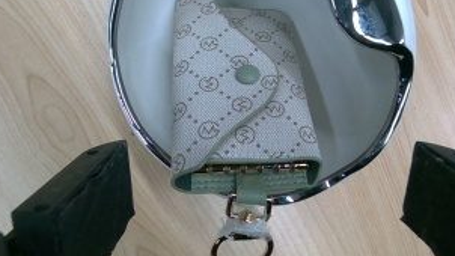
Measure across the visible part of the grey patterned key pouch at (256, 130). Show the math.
Actual span ≈ 5.9 cm
Endpoints: (174, 129), (314, 131)
Span in the image = √((314 − 174)² + (131 − 129)²) = 140 px
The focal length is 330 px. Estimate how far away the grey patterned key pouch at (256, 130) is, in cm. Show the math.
Depth = focal length × actual span ÷ span in the image = 330 × 5.9 ÷ 140 = 13.9 cm
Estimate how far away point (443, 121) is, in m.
0.271
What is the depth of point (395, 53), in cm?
12.3
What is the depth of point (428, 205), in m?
0.085
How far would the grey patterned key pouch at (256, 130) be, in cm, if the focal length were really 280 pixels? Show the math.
Depth = focal length × actual span ÷ span in the image = 280 × 5.9 ÷ 140 = 11.8 cm
